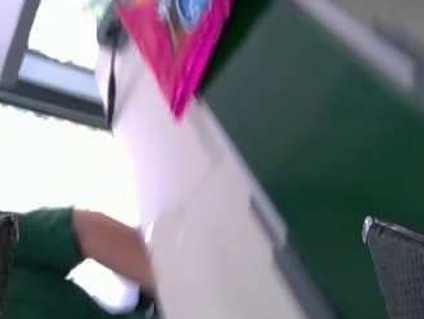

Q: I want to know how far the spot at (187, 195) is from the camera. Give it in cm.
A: 49 cm
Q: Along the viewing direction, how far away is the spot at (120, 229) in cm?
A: 71 cm
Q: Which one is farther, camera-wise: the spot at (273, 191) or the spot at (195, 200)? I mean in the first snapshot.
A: The spot at (195, 200)
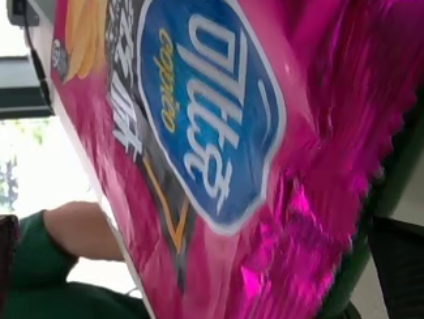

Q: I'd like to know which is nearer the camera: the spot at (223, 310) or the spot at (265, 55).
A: The spot at (265, 55)
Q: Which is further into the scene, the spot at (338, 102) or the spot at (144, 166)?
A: The spot at (144, 166)
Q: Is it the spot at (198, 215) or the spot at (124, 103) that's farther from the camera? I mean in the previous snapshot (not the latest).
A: The spot at (124, 103)
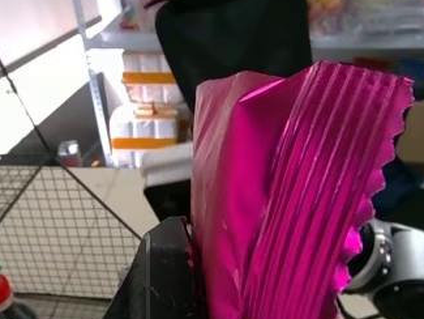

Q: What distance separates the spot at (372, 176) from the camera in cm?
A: 6 cm
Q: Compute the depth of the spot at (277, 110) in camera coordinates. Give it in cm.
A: 7 cm
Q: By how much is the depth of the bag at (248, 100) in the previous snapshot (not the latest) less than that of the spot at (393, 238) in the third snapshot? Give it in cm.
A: 37 cm
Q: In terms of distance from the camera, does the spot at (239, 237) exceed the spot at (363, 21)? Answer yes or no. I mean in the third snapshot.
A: No
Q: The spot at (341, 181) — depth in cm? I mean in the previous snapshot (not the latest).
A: 8 cm
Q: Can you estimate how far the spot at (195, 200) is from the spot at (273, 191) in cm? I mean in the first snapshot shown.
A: 22 cm
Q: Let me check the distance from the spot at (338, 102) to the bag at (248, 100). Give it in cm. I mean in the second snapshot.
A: 2 cm
